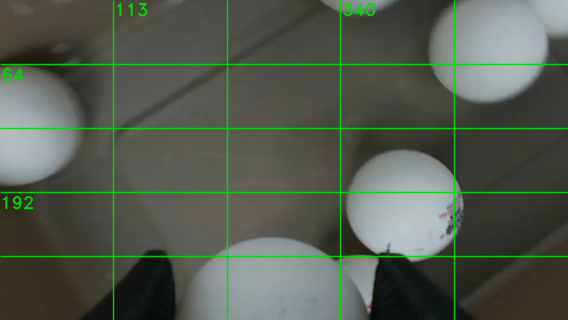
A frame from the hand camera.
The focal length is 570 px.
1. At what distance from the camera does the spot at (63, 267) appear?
about 21.3 centimetres
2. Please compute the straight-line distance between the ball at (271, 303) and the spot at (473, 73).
about 14.9 centimetres
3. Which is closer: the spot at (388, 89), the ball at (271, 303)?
the ball at (271, 303)
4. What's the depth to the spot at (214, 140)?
about 23.2 centimetres
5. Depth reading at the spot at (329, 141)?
about 23.8 centimetres
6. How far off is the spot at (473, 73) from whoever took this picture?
about 21.9 centimetres
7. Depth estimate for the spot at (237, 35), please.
about 23.4 centimetres
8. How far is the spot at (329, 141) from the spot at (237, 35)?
about 5.8 centimetres
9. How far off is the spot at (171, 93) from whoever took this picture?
about 22.9 centimetres
